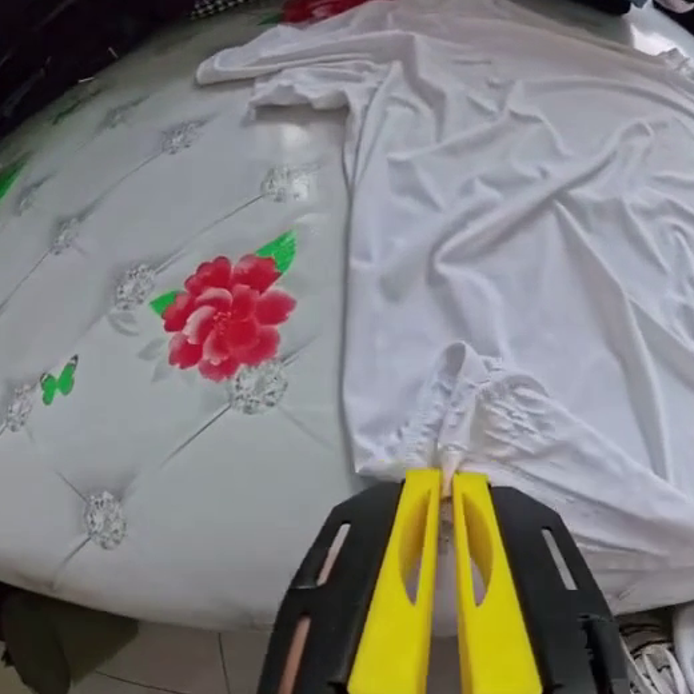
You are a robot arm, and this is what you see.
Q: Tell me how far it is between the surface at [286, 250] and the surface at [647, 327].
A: Around 22.7 centimeters.
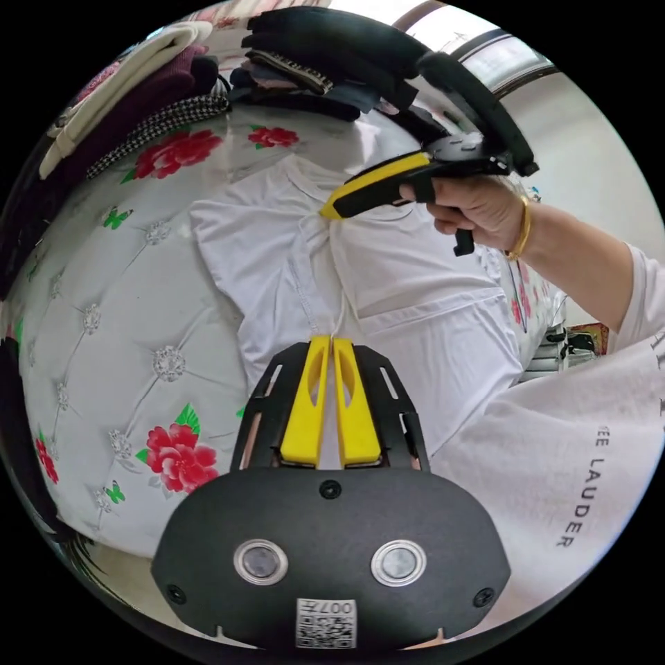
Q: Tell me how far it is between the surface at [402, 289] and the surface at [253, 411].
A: Around 22.3 centimeters.
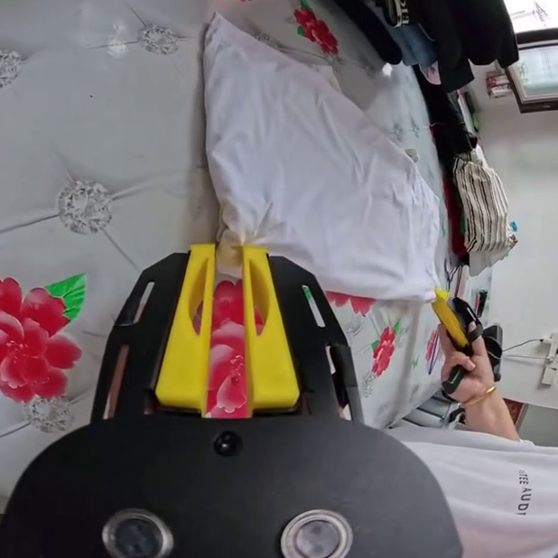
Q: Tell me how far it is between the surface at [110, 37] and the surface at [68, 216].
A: Around 13.8 centimeters.
